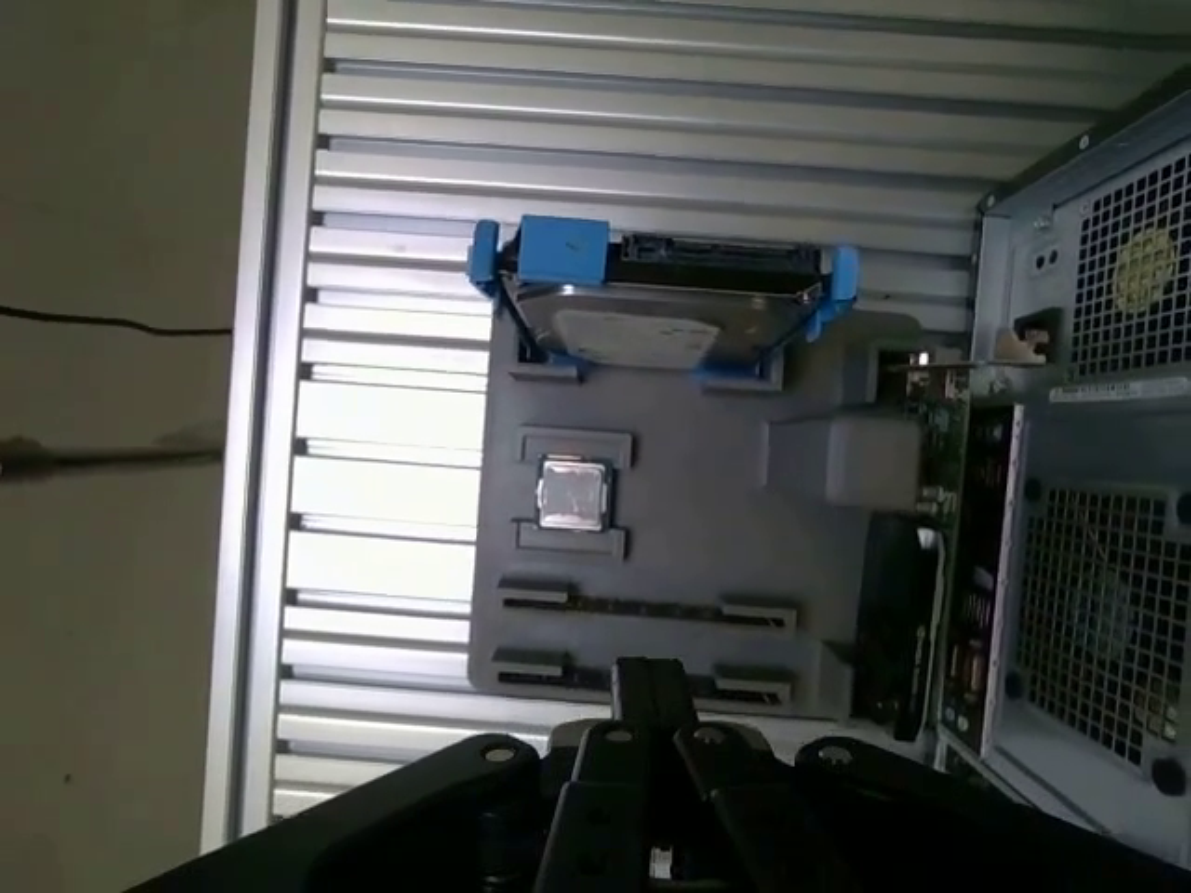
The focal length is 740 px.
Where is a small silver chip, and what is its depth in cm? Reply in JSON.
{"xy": [572, 484], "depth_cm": 36.0}
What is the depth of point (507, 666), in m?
0.350
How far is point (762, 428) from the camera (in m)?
0.369
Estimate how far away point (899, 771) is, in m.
0.104
